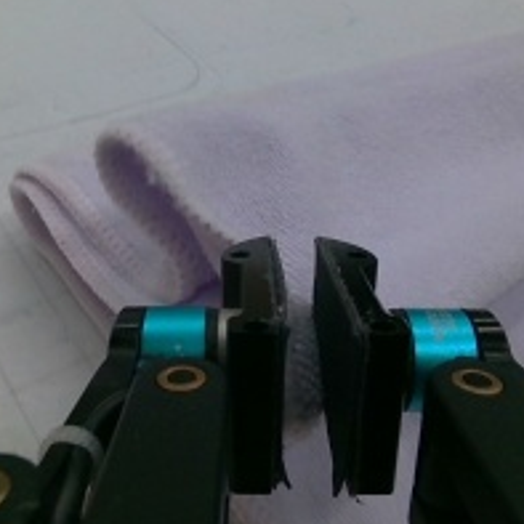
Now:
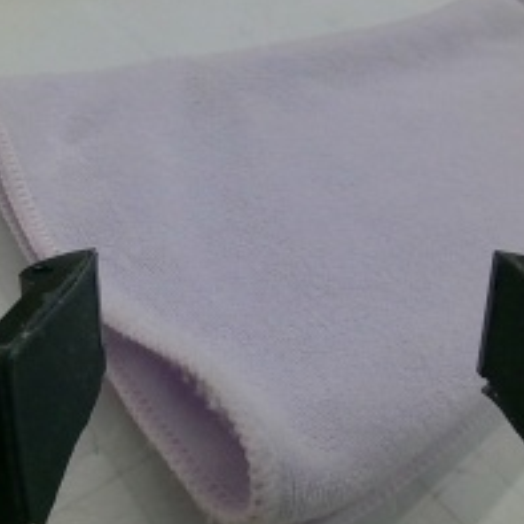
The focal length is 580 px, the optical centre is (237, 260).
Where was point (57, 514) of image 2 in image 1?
[30, 385]
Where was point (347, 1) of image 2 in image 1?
out of view
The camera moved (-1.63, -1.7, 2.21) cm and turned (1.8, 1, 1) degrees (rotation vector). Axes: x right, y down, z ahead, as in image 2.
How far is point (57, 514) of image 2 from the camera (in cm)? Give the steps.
In image 1: (30, 385)
Lens distortion: small
Corrected for the turn = (30, 385) rotated by (-1.8, -1, -1) degrees = (19, 409)
Parallax in y = 409 - 514 = -105 px
Pixels from centre = 409 - 260 = 149 px
Depth = (focal length × move down - pixels from centre × move ahead) / parallax = (580 × (-1.7) - 149 × 2.21) / (-105) = (-986 - 329.29) / (-105) = -1315.29 / (-105) = 12.5 cm
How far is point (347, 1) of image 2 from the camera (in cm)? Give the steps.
In image 1: out of view, so can't triangulate
Estimated depth ≈ 39.7 cm
